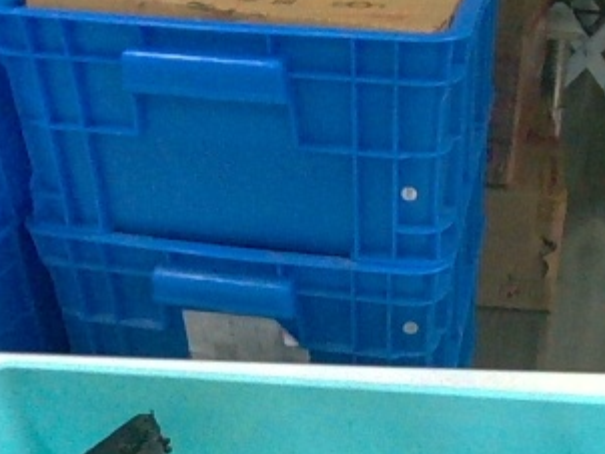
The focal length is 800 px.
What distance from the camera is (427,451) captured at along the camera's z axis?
35.5 centimetres

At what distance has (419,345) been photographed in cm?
57.8

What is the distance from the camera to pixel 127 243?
1.941 ft

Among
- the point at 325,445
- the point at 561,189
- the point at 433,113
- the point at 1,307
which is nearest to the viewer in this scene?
the point at 325,445

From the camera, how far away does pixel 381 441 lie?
358 mm

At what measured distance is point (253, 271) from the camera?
576 millimetres

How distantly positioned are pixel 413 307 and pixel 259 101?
17.7 centimetres

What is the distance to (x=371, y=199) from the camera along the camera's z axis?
535 millimetres

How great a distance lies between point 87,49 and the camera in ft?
1.764

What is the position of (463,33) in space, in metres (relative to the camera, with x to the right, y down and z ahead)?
(0.099, -0.119, 0.489)

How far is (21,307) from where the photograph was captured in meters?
0.640

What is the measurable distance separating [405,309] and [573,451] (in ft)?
0.761

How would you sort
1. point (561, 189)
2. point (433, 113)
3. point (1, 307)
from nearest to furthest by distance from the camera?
point (433, 113), point (1, 307), point (561, 189)

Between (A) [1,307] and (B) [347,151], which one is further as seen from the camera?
(A) [1,307]

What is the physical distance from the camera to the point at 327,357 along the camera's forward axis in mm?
600

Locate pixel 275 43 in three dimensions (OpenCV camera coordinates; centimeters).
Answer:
(-1.5, -11.1, 49.9)

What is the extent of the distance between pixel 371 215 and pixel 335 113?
0.074 meters

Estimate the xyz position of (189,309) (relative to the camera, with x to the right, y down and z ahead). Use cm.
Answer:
(-8.2, 6.2, 61.4)

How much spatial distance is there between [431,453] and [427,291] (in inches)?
8.19

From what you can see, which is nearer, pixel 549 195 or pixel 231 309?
pixel 231 309

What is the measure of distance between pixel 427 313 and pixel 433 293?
19mm

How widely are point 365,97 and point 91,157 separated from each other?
0.646 ft
